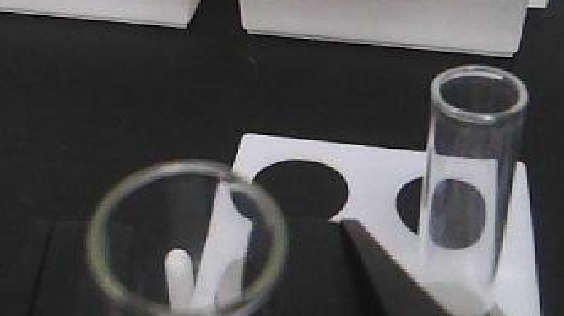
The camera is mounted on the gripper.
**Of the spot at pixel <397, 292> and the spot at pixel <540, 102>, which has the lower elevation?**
spot at pixel <540, 102>

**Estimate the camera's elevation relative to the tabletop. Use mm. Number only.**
238

